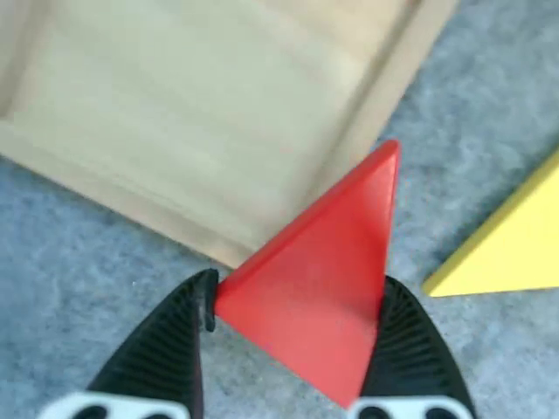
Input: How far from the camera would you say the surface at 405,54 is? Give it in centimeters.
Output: 12.8
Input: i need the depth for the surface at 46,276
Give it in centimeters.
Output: 14.1
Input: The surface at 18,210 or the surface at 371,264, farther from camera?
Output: surface at 18,210
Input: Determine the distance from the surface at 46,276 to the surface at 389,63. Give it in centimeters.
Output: 13.9
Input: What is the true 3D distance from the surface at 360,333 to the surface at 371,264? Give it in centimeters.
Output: 2.1
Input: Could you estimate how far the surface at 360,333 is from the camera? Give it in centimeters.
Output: 11.3
